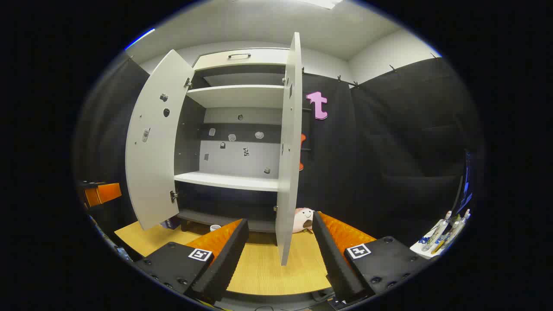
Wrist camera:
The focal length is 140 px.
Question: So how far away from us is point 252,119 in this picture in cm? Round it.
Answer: 81 centimeters

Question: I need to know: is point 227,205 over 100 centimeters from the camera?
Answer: No

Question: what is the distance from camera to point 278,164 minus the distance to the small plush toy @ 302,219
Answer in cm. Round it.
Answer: 13 centimeters

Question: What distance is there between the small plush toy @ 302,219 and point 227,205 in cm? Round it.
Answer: 45 centimeters

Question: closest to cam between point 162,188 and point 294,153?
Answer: Point 294,153

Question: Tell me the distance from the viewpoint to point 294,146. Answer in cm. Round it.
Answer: 25 centimeters

